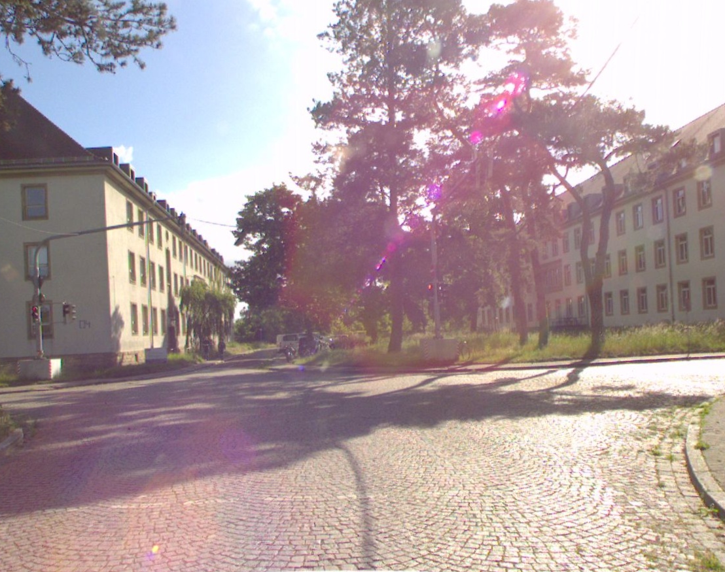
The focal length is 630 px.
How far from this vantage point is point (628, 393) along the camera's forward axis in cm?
1379

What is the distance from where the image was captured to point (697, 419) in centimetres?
959

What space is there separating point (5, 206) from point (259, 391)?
89.9 feet

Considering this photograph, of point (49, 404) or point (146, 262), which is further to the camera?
point (146, 262)

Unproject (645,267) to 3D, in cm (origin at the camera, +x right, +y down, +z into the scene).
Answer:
(2335, -135, 5478)

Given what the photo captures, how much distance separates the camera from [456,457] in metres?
7.44

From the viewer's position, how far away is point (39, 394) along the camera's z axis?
20462 mm

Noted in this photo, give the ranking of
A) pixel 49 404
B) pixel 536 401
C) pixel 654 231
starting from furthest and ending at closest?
pixel 654 231 > pixel 49 404 > pixel 536 401

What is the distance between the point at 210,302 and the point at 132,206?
1446 cm

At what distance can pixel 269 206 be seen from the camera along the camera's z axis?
50.0 metres

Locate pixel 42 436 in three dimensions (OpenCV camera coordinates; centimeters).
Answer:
(-568, 262, 1071)

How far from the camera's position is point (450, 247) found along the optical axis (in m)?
30.0

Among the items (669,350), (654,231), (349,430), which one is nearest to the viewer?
(349,430)

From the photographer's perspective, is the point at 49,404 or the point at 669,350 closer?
the point at 49,404

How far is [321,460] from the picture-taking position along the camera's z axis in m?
7.43

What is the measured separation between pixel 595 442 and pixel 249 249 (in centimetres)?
4418

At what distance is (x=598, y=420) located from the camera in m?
10.1

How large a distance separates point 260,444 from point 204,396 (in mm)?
8519

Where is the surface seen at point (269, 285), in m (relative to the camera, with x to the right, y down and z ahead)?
(-7.07, 0.04, 46.53)

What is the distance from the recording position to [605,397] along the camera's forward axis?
43.9 ft

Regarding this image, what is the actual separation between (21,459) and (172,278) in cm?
4819

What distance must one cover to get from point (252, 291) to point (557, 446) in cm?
4017

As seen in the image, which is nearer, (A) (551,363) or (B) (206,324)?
(A) (551,363)
